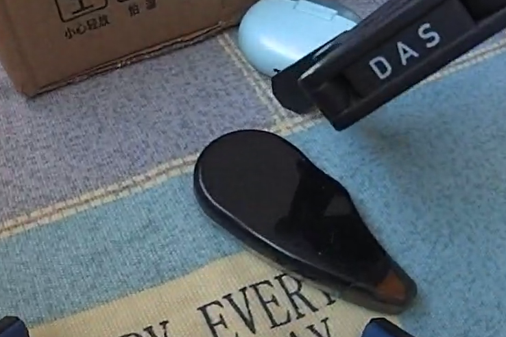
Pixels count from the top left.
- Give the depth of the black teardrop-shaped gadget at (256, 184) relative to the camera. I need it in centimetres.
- 17.3 cm.
